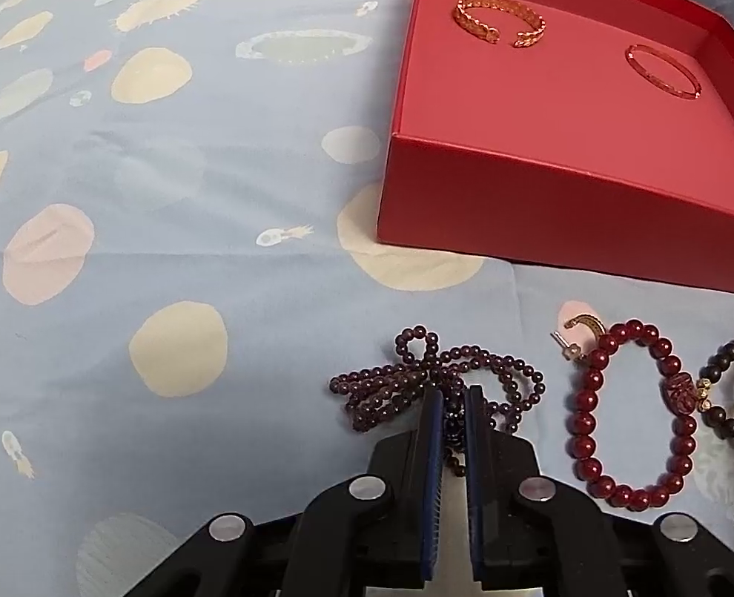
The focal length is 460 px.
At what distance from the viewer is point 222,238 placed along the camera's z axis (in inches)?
6.22

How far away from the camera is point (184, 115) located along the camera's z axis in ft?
0.612

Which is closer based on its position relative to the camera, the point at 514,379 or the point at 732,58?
the point at 514,379

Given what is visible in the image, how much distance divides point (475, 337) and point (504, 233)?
1.42 inches

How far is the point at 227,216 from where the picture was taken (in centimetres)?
16.2

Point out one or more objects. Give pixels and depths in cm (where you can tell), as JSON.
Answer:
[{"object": "small gold earring", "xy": [577, 334], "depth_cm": 14.8}, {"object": "thin gold bangle", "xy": [662, 69]}, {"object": "dark purple bead strand", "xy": [377, 384]}, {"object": "blue spotted cloth", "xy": [118, 243], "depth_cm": 15.5}, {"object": "gold cuff", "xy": [499, 18], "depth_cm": 24.6}, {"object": "red bead bracelet", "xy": [629, 414]}]

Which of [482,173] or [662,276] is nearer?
[482,173]

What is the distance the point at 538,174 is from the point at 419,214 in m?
0.040

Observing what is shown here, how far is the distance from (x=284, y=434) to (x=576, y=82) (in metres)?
0.234

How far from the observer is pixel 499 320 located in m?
0.149

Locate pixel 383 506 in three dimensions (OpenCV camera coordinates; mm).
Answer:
(2, 36, 74)

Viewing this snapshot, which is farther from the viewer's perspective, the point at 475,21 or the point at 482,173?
the point at 475,21

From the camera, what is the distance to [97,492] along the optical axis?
115mm

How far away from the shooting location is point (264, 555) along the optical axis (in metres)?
0.068

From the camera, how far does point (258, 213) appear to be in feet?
0.536

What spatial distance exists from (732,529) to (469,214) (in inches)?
6.06

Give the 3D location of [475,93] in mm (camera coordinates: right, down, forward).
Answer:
(50, -100, 203)

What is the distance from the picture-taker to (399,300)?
0.150m
